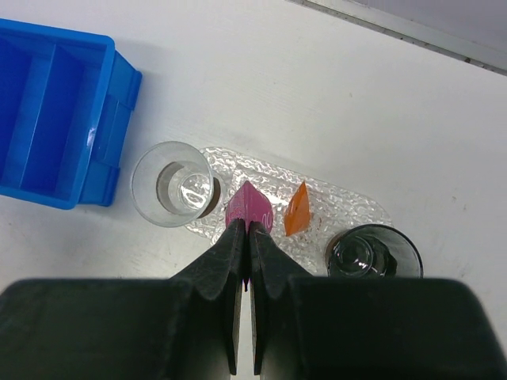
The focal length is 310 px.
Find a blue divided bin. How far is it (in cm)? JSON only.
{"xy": [69, 90], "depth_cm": 40.9}
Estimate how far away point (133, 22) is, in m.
0.43
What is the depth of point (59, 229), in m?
0.42
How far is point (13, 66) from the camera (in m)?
0.42
